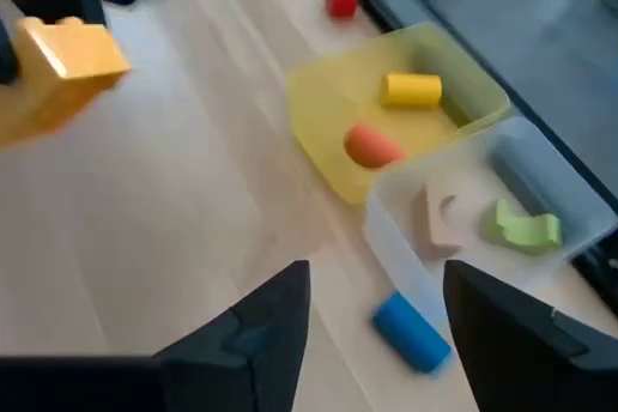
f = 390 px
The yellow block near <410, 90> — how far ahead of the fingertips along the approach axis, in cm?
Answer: 33.0 cm
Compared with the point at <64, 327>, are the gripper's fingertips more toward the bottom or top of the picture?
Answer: Top
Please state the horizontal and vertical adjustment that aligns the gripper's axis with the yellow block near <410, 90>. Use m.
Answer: Right by 0.060 m, then up by 0.035 m
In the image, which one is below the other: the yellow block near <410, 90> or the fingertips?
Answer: The fingertips
